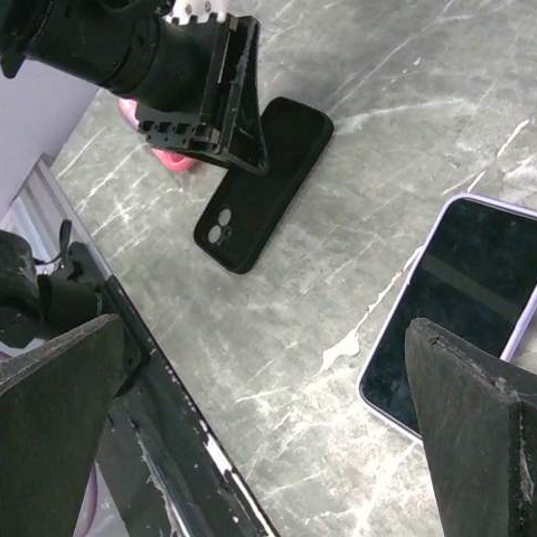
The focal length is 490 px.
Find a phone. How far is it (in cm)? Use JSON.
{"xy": [486, 265], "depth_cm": 28.9}
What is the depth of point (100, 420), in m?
0.131
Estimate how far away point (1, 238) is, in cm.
41.3
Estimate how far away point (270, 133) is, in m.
0.430
